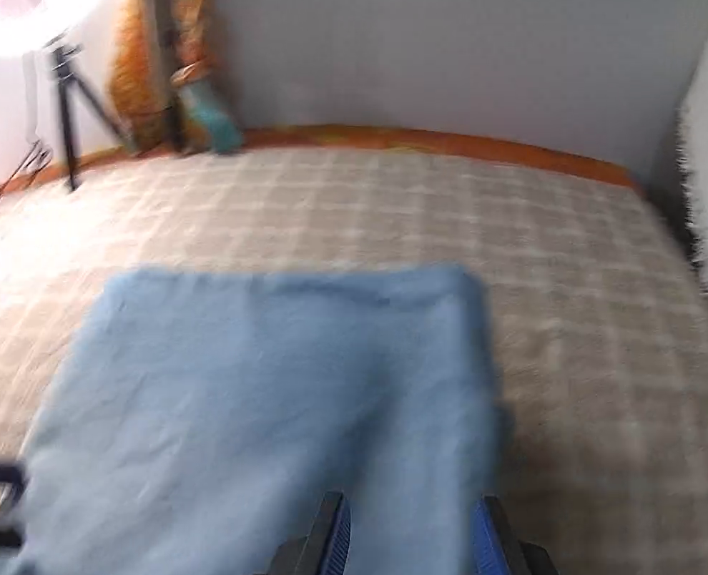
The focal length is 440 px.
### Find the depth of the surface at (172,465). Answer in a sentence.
The depth is 18.2 cm.

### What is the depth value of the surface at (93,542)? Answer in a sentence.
It's 15.3 cm away.

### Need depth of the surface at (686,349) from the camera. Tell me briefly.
Somewhere near 27.5 cm.

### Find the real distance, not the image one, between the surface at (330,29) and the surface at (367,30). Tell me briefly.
Straight line: 4.4 cm.

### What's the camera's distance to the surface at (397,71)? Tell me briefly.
Somewhere near 50.2 cm.

